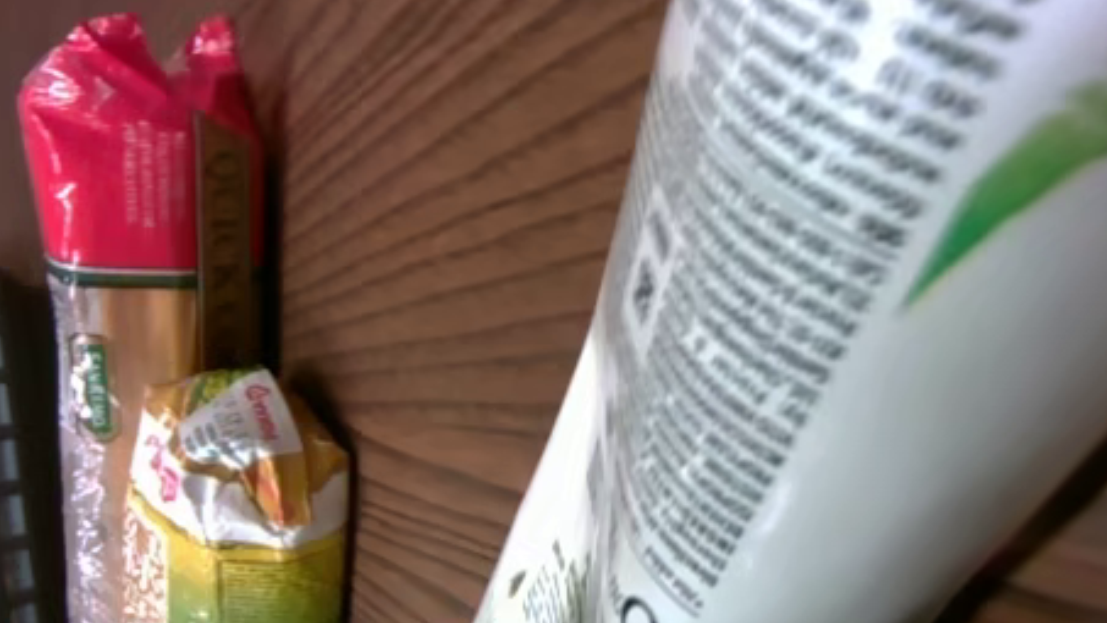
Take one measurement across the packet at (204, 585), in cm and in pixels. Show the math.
Real span ~ 5.9 cm
Endpoints: (125, 582), (340, 591)
Apparent span = sqrt((340 - 125)**2 + (591 - 582)**2) = 215 px
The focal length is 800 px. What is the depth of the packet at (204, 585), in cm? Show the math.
Distance = focal length * real span / apparent span = 800 * 5.9 / 215 = 22.0 cm
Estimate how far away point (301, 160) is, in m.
0.22
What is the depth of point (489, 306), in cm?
15.8
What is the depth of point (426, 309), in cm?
17.7
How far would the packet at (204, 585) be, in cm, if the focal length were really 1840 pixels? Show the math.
Distance = focal length * real span / apparent span = 1840 * 5.9 / 215 = 50.5 cm
